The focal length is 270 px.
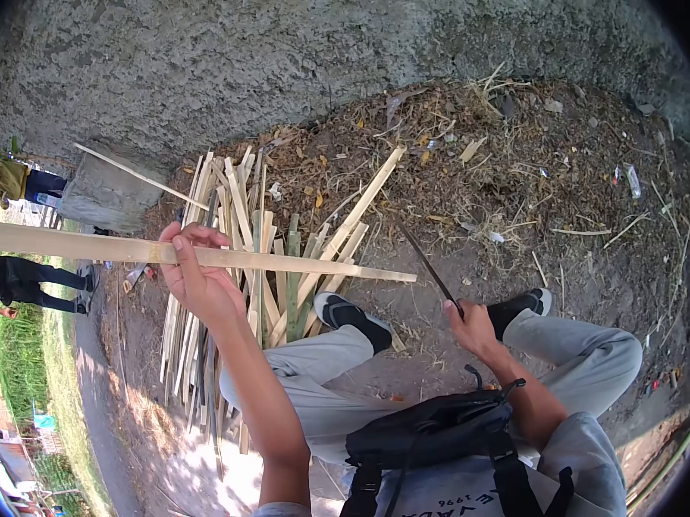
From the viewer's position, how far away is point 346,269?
1.699ft

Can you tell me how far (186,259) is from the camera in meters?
0.245

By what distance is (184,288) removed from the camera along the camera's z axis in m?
0.249

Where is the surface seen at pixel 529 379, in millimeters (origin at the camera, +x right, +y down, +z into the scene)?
(322, 208, 344)

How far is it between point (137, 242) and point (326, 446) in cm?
45.6

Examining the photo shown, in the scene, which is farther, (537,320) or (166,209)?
(166,209)

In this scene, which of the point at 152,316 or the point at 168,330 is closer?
the point at 168,330

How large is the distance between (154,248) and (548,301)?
885mm

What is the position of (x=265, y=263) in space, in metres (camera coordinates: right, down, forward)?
(-0.111, 0.006, 0.364)

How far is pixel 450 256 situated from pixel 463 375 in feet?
1.165

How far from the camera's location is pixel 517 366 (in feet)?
1.196

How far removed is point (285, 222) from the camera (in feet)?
3.036

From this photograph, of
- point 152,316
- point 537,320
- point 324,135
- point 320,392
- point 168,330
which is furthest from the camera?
point 152,316

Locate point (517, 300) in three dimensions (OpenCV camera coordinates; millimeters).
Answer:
(486, 118, 630)

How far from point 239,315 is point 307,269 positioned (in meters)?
0.156

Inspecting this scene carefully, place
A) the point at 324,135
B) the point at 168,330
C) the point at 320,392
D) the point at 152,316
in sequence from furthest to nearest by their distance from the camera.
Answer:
1. the point at 152,316
2. the point at 168,330
3. the point at 324,135
4. the point at 320,392

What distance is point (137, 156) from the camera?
3.171 ft

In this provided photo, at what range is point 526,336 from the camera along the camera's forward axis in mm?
490

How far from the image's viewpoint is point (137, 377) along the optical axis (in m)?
1.213

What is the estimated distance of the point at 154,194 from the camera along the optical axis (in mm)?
1104

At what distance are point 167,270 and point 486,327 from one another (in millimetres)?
502

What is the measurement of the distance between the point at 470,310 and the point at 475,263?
12.86 inches

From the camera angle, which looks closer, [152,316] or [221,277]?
[221,277]
